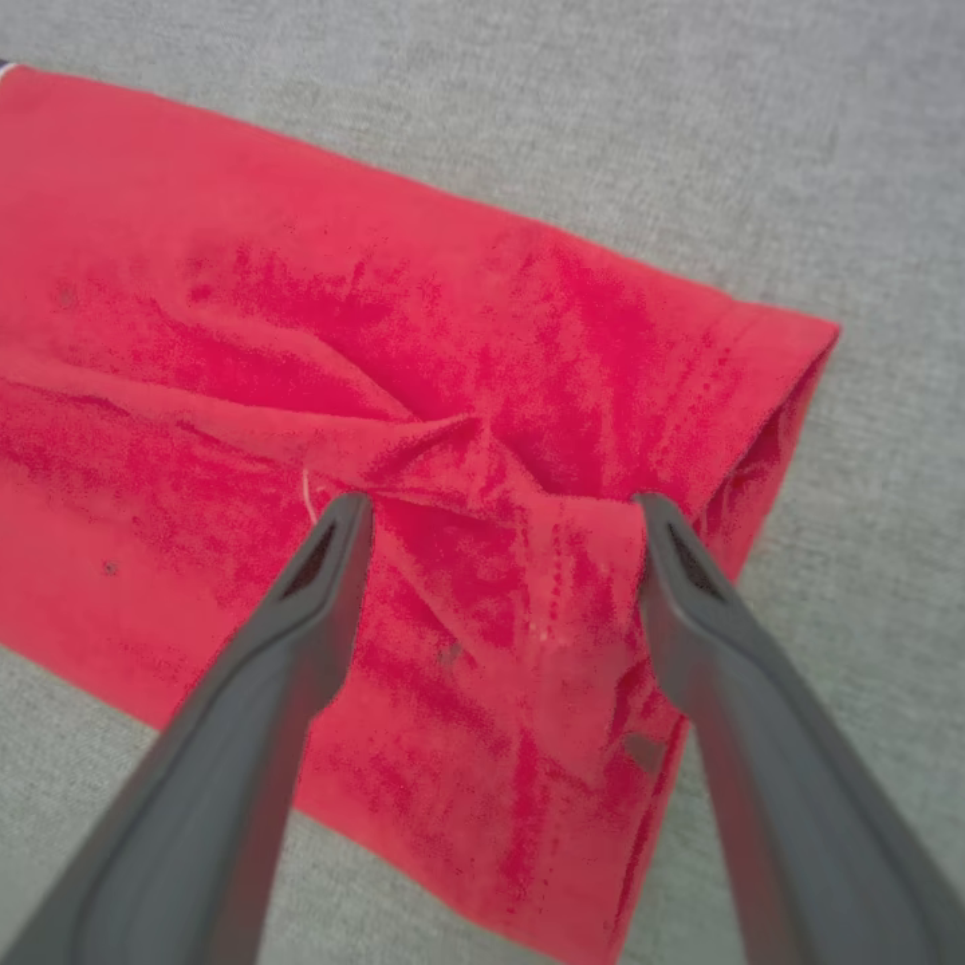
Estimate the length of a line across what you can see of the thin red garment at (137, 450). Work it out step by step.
Real size ≈ 14.0 cm
Edge pixels: (59, 674), (251, 127)
Apparent size = √((251 - 59)² + (674 - 127)²) = 580 px
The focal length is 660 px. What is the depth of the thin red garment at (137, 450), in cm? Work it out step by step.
Distance = focal length · real size / apparent size = 660 · 14.0 / 580 = 15.9 cm
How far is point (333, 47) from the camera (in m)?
0.18
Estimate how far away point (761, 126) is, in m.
0.15
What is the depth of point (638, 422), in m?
0.13
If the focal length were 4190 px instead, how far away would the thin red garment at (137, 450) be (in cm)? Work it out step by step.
Distance = focal length · real size / apparent size = 4190 · 14.0 / 580 = 101.1 cm
